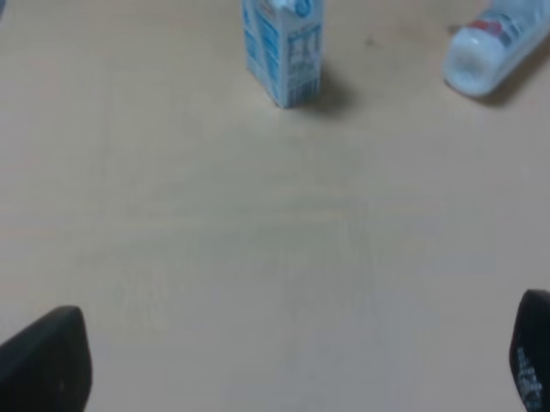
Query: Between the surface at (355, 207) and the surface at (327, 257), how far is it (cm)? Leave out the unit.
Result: 4.6
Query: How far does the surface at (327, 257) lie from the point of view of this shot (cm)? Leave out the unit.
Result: 35.1
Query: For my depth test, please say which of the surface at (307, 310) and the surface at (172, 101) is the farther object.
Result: surface at (172, 101)
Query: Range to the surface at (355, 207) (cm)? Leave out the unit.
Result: 37.3
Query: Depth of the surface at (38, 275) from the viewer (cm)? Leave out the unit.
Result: 34.4
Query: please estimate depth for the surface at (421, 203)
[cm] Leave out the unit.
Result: 37.4
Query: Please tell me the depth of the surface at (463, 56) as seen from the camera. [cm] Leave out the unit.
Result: 40.7
